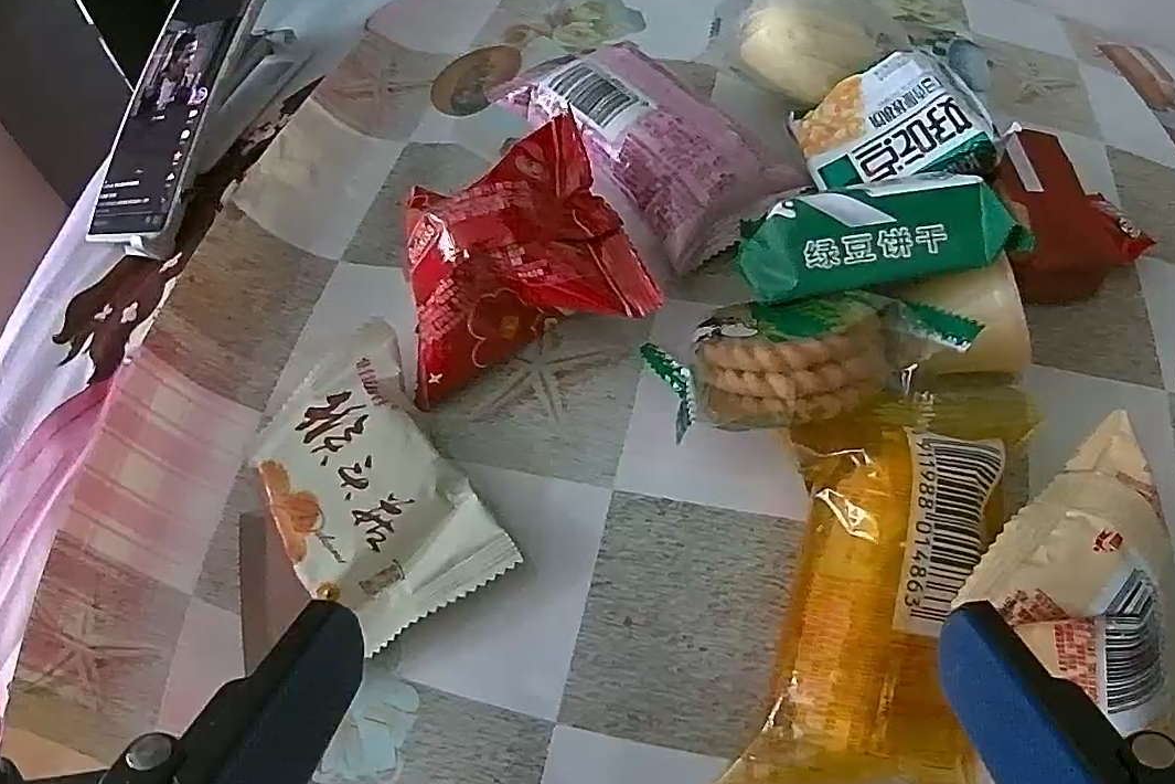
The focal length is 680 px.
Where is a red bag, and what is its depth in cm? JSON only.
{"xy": [525, 249], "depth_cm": 17.2}
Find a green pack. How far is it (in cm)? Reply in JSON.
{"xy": [886, 233], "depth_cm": 17.0}
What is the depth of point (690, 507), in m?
0.187
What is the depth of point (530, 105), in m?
0.227
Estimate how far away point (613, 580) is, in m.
0.179
